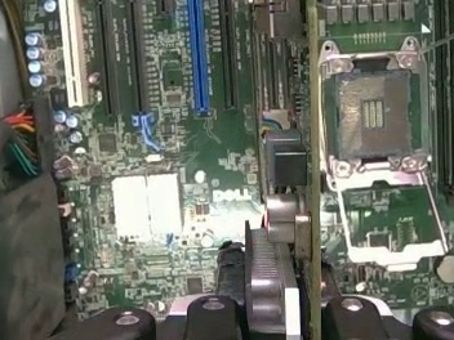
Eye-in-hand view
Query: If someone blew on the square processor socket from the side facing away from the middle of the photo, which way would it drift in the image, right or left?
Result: left
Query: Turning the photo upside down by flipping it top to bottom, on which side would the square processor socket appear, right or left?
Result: right
